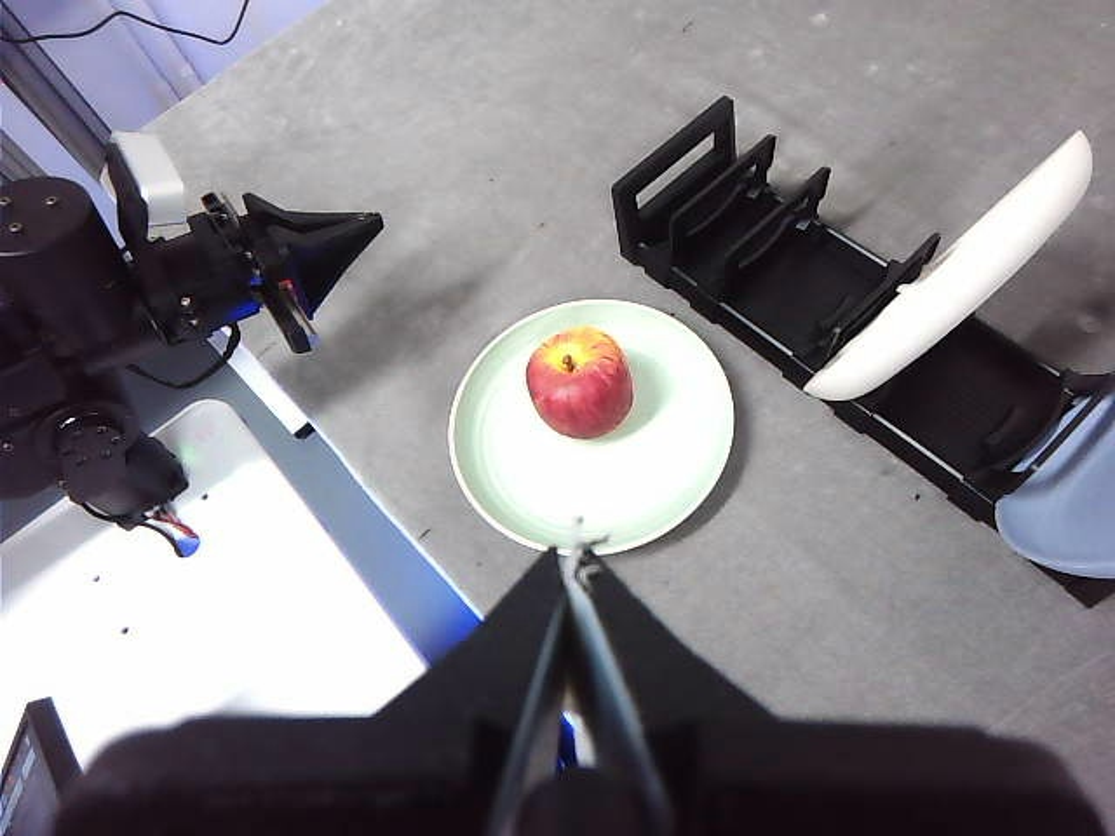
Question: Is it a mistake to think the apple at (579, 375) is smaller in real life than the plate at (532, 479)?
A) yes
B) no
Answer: B

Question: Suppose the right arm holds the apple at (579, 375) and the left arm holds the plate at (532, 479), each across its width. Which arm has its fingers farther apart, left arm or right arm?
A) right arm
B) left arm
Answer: B

